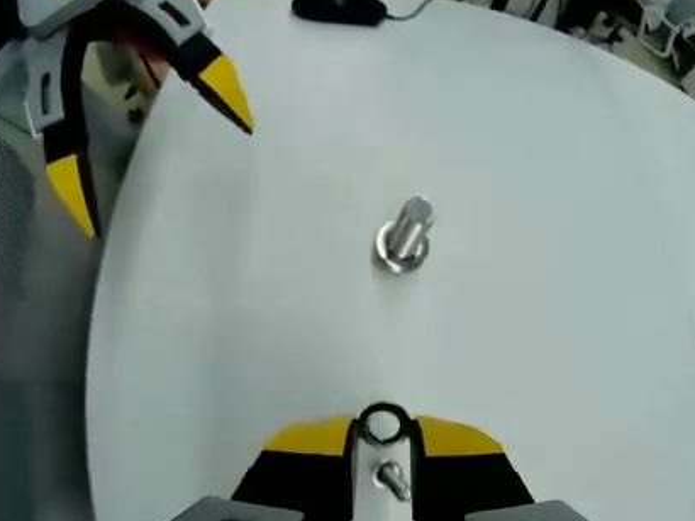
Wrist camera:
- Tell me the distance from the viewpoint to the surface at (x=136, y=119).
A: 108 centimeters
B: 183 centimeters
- A
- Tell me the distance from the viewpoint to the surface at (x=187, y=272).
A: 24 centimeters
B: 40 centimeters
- A
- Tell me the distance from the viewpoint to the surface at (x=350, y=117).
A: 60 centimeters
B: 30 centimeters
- B
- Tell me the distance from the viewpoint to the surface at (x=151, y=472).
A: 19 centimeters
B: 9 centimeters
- A
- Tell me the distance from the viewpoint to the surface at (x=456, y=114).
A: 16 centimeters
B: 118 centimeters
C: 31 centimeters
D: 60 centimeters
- C
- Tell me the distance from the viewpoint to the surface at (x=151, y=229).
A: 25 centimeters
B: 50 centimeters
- A
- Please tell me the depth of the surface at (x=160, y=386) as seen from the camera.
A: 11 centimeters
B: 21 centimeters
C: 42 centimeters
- B
